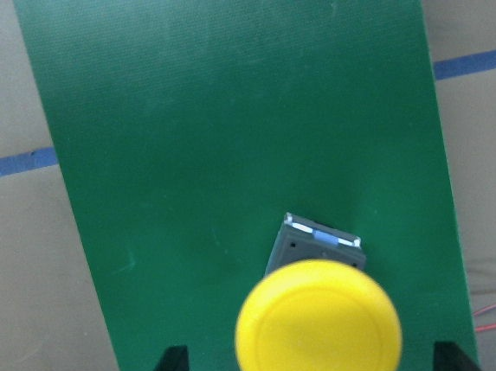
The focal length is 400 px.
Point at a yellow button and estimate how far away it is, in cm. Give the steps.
Position in the image: (318, 336)
Endpoints: (235, 337), (401, 337)
Span in the image = 401 - 235 = 166 px
Actual span ~ 5.4 cm
Depth = focal length * actual span / span in the image = 400 * 5.4 / 166 = 13.0 cm
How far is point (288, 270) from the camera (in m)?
0.131
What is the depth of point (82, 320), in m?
0.244
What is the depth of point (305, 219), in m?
0.159
